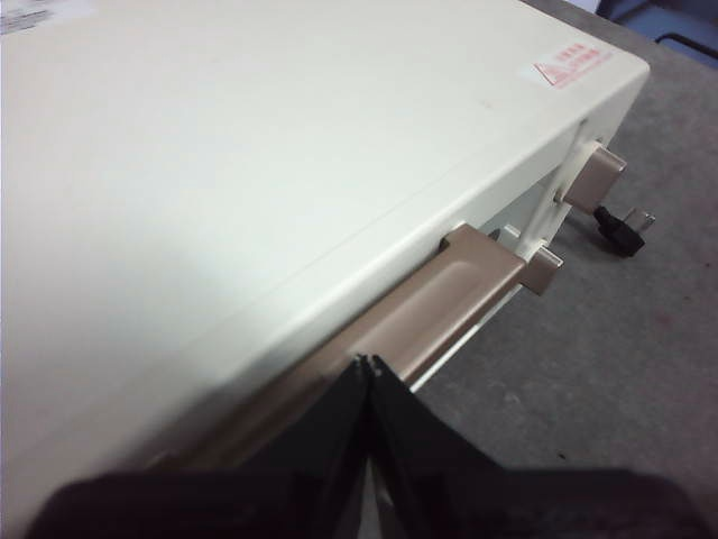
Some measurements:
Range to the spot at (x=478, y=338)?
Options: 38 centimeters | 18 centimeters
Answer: 38 centimeters
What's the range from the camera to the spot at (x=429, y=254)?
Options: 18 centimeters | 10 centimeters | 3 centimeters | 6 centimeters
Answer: 18 centimeters
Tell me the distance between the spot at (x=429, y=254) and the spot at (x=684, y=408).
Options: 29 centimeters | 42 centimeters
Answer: 29 centimeters
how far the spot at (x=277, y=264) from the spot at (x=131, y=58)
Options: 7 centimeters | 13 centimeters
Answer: 13 centimeters
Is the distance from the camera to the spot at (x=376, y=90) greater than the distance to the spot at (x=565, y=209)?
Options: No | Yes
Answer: No
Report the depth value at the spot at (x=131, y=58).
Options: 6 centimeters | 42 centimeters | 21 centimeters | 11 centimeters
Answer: 21 centimeters
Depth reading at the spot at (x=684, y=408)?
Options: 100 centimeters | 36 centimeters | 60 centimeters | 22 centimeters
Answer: 36 centimeters
